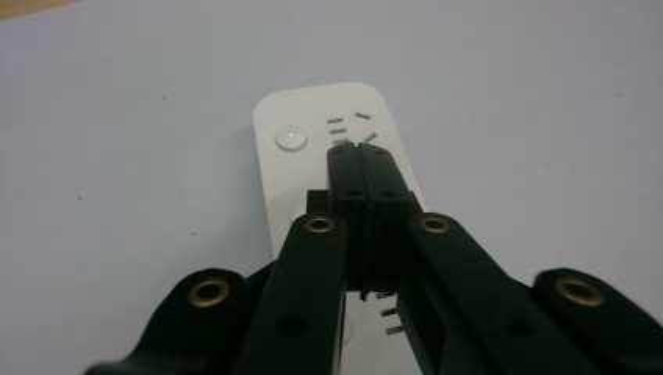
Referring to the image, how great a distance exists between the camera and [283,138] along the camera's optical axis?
15.7 cm

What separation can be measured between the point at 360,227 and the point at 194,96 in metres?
0.170

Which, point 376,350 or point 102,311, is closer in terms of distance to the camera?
point 376,350

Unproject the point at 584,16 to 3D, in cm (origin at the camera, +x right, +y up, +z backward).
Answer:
(20.2, 13.7, -27.0)

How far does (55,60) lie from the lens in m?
0.222

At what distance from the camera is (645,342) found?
50 millimetres

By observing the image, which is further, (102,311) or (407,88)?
(407,88)

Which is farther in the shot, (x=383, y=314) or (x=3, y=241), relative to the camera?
(x=3, y=241)

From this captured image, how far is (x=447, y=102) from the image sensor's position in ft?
0.718

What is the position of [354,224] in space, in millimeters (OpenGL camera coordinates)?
(6, -9, -86)

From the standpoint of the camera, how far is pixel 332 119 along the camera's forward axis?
0.165m

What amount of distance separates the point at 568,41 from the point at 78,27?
0.358 m

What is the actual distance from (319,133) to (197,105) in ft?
0.304

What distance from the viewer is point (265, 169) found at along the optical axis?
0.496 ft

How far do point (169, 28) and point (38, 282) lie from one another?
18.0cm

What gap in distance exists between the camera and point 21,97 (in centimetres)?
20.6

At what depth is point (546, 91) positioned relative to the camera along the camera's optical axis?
0.227 meters

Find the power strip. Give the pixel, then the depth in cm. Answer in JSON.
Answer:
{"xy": [313, 110], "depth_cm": 16.8}
